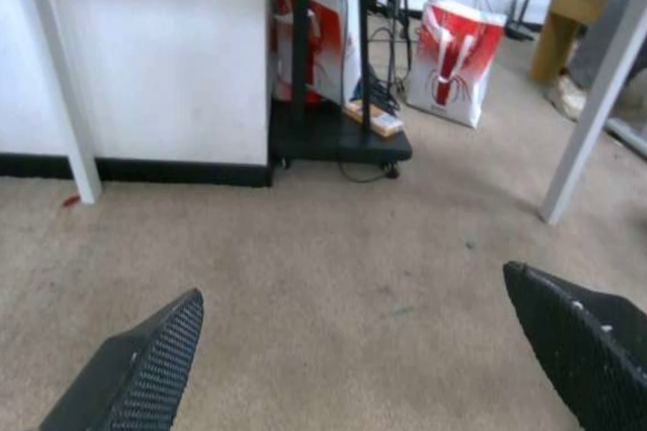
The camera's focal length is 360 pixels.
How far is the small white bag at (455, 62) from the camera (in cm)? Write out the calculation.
Real size ≈ 28.0 cm
Edge pixels: (414, 51), (489, 72)
Size in pixels = √((489 − 414)² + (72 − 51)²) = 78 px
Distance from the camera = focal length × real size ÷ size in pixels = 360 × 28.0 ÷ 78 = 129.2 cm
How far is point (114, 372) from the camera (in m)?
0.08
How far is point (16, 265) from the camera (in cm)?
71.0
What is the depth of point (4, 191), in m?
0.85
